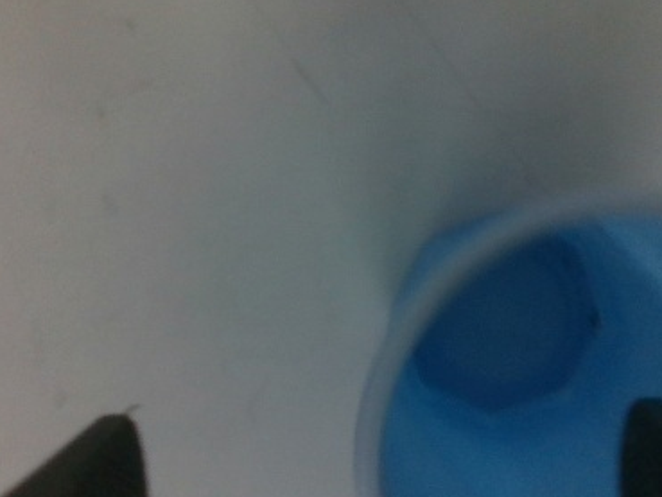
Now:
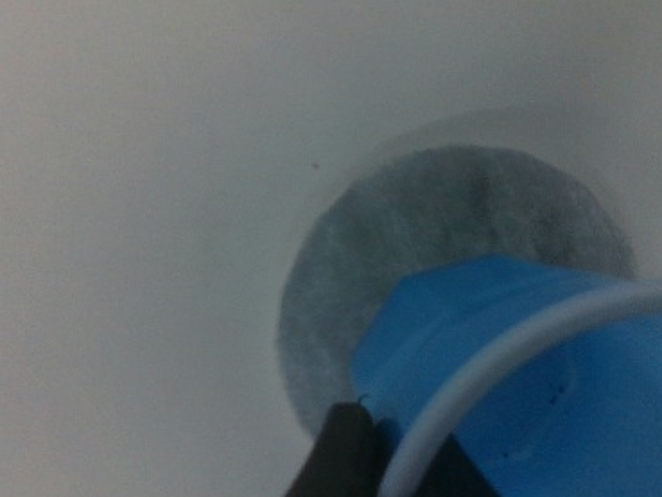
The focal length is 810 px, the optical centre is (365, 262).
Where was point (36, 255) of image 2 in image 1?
out of view
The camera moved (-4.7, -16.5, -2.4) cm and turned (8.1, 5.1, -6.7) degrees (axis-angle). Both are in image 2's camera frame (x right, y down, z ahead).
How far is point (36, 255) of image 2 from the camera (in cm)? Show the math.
In image 1: out of view, so can't triangulate
Depth by eye ≈ 19.6 cm
